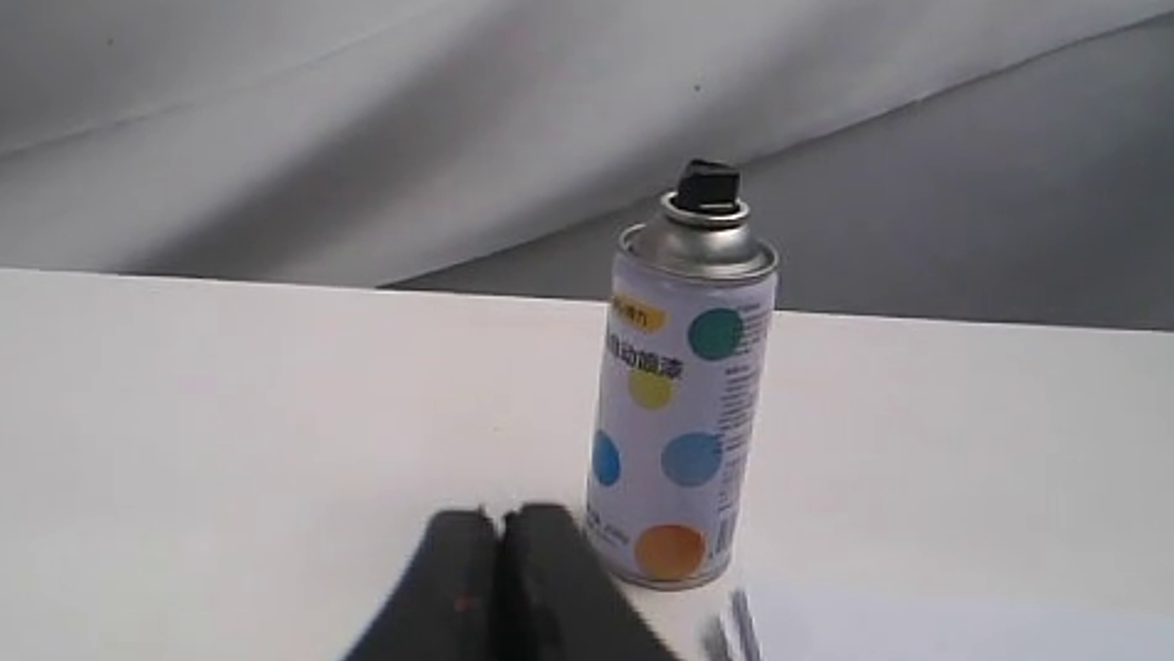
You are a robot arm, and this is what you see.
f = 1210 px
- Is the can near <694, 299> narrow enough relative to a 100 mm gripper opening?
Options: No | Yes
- Yes
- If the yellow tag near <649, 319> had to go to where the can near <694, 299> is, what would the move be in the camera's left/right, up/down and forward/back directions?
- 14 mm to the right, 7 mm up, 9 mm back
